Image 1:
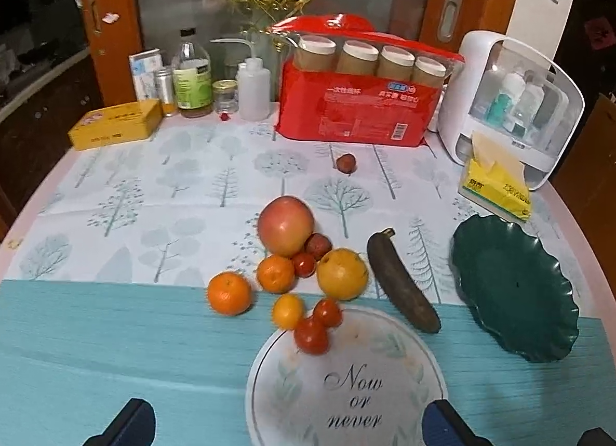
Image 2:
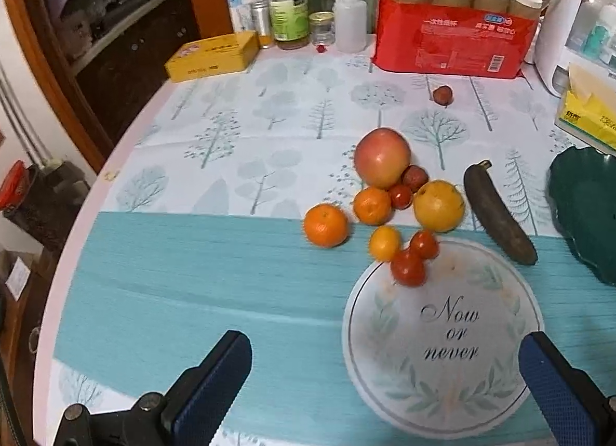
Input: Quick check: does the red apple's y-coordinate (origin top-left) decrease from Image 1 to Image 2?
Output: Yes
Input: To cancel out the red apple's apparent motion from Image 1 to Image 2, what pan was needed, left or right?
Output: Right
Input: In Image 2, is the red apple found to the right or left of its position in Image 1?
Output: Right
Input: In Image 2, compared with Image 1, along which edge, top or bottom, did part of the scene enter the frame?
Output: Bottom
